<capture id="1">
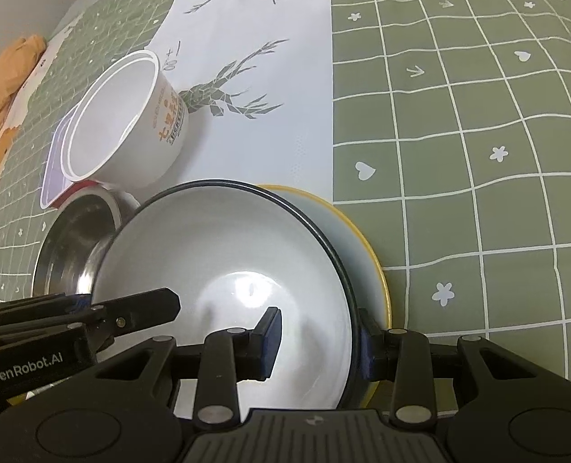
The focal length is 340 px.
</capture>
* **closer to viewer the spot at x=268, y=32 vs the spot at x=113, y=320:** the spot at x=113, y=320
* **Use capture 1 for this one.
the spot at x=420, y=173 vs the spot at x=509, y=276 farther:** the spot at x=420, y=173
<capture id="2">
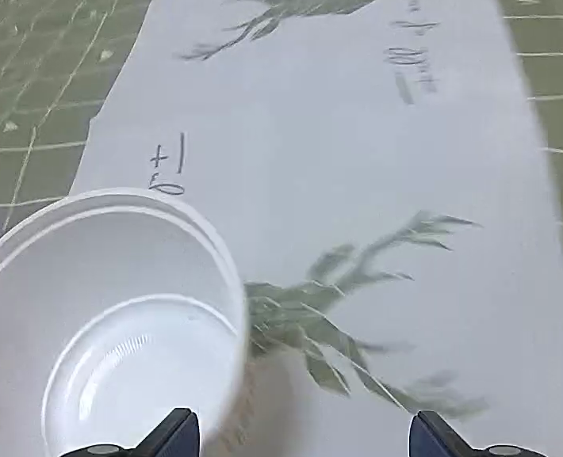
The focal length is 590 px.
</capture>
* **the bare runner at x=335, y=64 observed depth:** 15.6 inches
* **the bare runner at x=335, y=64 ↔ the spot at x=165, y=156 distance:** 5.1 inches
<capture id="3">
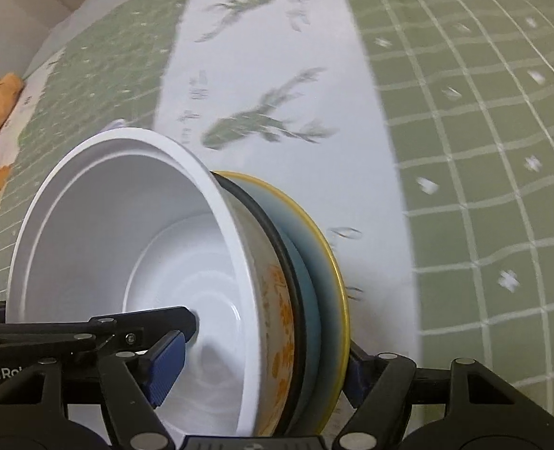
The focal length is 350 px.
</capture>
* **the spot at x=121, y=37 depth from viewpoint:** 27.3 inches
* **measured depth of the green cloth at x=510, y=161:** 9.7 inches
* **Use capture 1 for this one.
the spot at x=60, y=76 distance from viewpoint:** 24.6 inches
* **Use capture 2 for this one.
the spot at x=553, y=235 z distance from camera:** 10.8 inches
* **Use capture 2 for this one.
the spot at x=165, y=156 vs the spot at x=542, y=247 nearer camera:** the spot at x=542, y=247
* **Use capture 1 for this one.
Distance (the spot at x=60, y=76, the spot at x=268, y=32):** 24.7 inches
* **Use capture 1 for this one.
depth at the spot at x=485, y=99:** 8.3 inches
